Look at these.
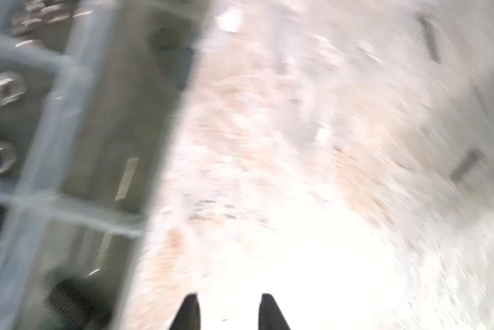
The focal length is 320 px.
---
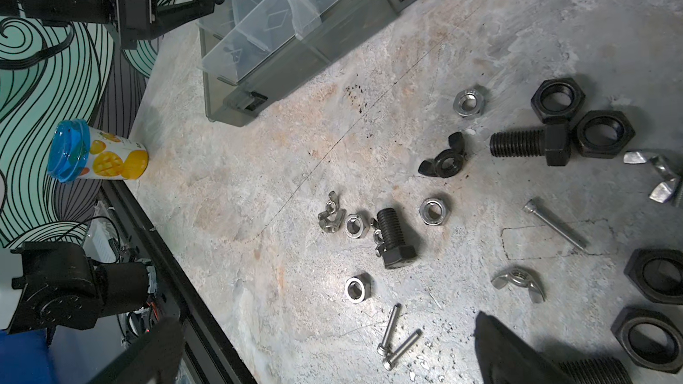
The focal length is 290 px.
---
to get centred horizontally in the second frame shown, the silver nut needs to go left.
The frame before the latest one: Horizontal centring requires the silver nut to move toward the right.
